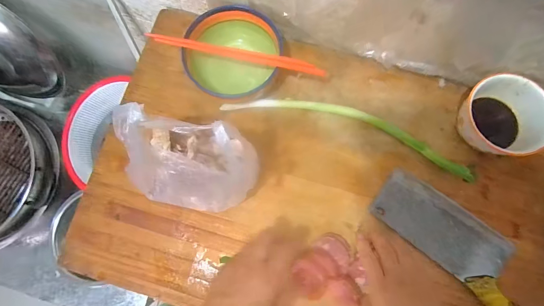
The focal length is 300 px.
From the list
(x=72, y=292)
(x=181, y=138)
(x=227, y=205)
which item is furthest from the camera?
(x=72, y=292)

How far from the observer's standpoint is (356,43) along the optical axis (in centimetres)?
45.7

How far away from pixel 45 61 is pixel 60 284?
534mm

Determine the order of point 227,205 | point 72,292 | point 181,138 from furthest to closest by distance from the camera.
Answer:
point 72,292
point 181,138
point 227,205

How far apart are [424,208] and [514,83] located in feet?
0.699

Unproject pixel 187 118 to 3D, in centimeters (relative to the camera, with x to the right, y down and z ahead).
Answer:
(-12.4, -5.1, 45.0)

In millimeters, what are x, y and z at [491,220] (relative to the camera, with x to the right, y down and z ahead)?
(315, 97, 436)

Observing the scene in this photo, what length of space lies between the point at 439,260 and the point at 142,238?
16.24 inches

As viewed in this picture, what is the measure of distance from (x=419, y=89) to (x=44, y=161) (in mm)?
803

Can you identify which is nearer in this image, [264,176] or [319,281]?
[319,281]

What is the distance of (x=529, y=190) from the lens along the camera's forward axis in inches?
16.70

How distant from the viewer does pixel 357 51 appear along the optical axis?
0.469 meters

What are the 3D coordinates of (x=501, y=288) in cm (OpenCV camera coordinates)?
(30.2, 17.8, 39.9)

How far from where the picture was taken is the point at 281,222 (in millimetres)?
429

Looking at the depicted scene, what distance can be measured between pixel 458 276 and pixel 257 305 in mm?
285

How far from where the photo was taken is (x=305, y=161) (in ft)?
1.490

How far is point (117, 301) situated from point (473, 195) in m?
0.773

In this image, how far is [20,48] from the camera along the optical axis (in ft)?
2.231

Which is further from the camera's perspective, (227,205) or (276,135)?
(276,135)

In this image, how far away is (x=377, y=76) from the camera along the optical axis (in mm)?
473

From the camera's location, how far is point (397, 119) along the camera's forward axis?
0.472 meters

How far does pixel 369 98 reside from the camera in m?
0.473

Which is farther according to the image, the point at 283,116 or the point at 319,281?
the point at 283,116
